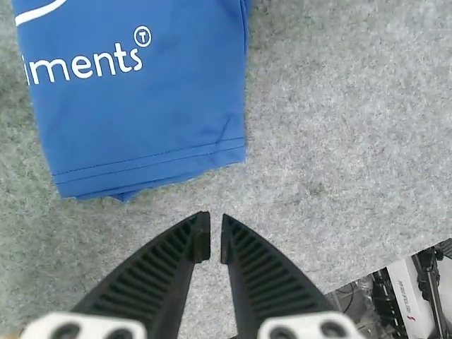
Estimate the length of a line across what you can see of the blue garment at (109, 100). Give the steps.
Actual size ≈ 13.7 cm
Edges: (32, 100), (244, 100)
Size in pixels = 244 − 32 = 212 px
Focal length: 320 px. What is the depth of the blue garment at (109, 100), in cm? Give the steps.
Depth = focal length × actual size / size in pixels = 320 × 13.7 / 212 = 20.7 cm
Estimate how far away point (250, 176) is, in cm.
26.2
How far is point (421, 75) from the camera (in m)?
0.264
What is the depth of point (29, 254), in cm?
24.6
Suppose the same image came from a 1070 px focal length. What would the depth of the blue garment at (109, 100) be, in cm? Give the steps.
Depth = focal length × actual size / size in pixels = 1070 × 13.7 / 212 = 69.1 cm
